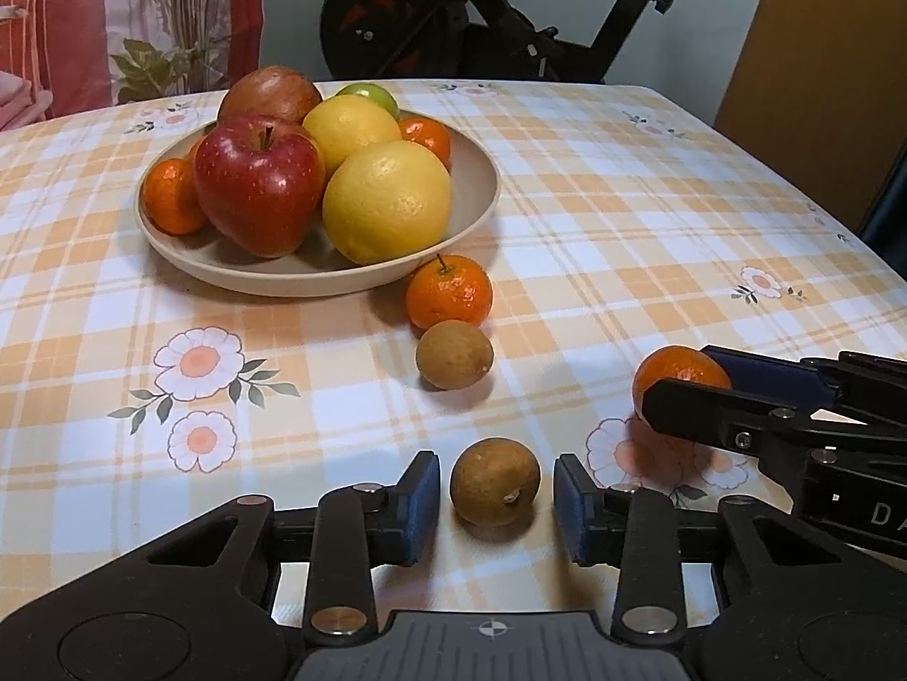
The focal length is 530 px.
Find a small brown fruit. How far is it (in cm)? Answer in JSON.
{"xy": [495, 482], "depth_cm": 14.7}
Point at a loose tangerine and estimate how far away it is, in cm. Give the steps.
Pixel: (449, 292)
Opposite edges: (405, 297), (492, 286)
Size in pixels = √((492 - 405)² + (297 - 286)²) = 88 px
Real size ≈ 3.5 cm
Distance from the camera = focal length × real size / size in pixels = 530 × 3.5 / 88 = 21.1 cm
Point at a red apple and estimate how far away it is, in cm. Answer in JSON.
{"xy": [260, 184], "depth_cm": 19.3}
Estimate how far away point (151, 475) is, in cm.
14.9
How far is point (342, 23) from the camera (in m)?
1.224
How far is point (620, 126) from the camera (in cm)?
44.7
